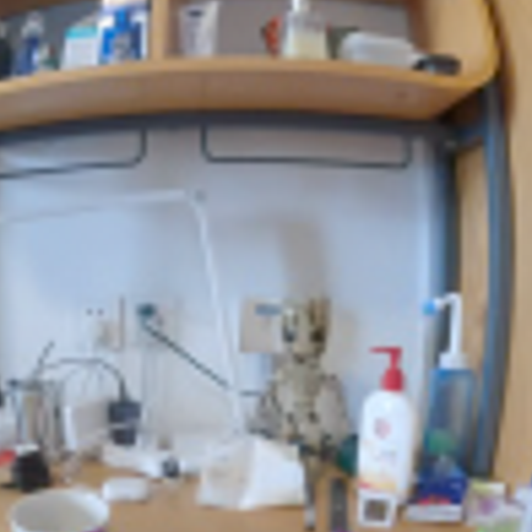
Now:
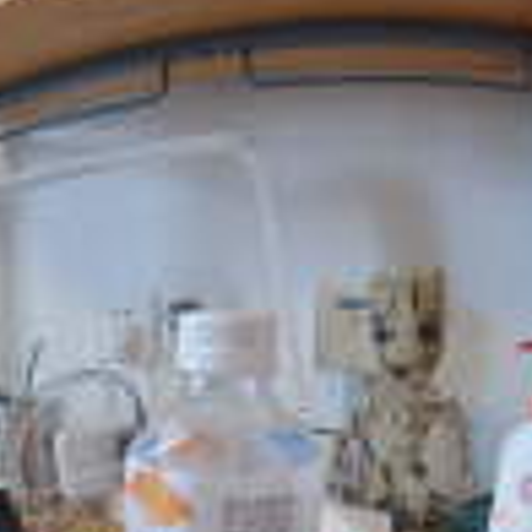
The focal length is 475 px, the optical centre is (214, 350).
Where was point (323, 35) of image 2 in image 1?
[260, 123]
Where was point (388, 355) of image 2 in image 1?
[293, 349]
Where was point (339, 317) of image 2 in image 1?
[257, 319]
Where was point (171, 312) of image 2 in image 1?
[138, 314]
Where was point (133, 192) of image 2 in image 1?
[101, 218]
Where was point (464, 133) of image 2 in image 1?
[352, 182]
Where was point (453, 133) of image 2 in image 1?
[344, 182]
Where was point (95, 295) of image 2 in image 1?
[72, 298]
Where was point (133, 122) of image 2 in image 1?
[100, 160]
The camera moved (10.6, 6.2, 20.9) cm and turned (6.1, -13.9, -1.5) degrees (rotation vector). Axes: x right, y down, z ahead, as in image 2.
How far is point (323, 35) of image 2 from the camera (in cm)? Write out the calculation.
Match in image 1: (260, 123)
Lens distortion: too large to triangulate
Depth ≈ 37.0 cm
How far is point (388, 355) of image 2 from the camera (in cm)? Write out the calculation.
Match in image 1: (293, 349)
Lens distortion: too large to triangulate
Depth ≈ 34.4 cm
